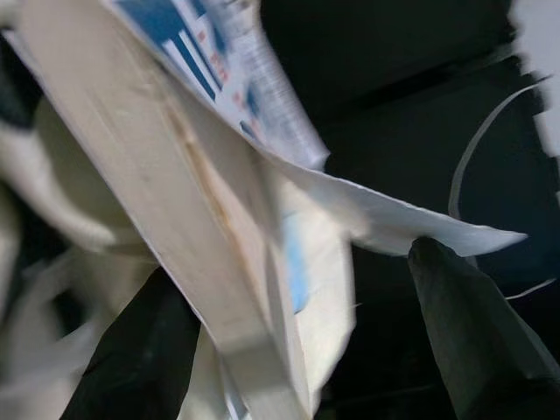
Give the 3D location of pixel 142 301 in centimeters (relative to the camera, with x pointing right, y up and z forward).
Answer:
(-2.8, -1.8, 7.1)

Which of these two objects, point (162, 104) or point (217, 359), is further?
point (217, 359)

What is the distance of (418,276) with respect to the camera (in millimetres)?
93

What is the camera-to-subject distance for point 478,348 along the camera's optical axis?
0.065m

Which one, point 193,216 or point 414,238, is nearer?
point 193,216

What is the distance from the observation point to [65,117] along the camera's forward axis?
61 mm

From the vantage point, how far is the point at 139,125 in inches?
2.43

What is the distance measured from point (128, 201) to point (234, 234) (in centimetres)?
2.1

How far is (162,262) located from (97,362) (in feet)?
0.068

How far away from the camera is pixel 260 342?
84mm

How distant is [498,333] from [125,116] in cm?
7.6

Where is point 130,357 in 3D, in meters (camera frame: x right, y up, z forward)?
(-0.027, -0.026, 0.064)

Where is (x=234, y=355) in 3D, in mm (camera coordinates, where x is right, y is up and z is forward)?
(-11, -33, 83)

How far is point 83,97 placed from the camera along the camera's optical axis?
59 millimetres

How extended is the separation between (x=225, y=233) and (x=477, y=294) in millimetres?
53

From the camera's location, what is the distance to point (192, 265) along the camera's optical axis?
73 millimetres

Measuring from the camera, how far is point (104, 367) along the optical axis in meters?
0.063

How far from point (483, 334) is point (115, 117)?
0.076 meters

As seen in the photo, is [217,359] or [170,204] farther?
[217,359]

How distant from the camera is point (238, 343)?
82 millimetres
